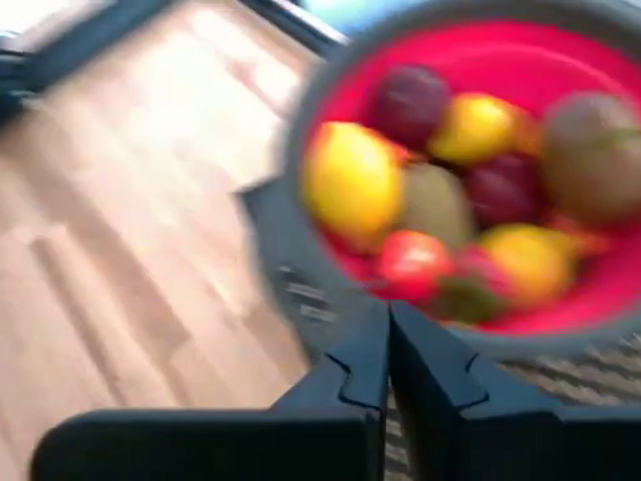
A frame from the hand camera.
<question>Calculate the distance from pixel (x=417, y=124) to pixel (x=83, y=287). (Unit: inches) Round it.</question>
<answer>16 in</answer>
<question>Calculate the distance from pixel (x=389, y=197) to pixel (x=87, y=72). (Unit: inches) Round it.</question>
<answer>24 in</answer>
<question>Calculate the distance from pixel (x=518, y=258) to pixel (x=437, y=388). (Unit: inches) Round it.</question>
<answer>6 in</answer>
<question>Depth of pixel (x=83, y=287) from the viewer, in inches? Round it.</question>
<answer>19 in</answer>
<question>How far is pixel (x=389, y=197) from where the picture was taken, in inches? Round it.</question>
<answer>8 in</answer>
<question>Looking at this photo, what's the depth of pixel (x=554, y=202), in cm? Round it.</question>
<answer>20 cm</answer>
